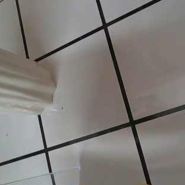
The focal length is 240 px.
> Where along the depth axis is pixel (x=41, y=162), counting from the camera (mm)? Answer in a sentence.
From the viewpoint of this photo, pixel (x=41, y=162) is 248 mm away.
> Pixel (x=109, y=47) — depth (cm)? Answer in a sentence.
In this image, the depth of pixel (x=109, y=47) is roughly 23.1 cm.
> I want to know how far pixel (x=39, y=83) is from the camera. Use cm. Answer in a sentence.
The camera sees pixel (x=39, y=83) at a depth of 23.1 cm.
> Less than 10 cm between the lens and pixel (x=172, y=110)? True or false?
False.
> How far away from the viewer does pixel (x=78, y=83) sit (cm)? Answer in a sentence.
The depth of pixel (x=78, y=83) is 24.1 cm.
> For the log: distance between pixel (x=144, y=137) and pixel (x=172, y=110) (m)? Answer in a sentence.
The straight-line distance between pixel (x=144, y=137) and pixel (x=172, y=110) is 0.033 m.
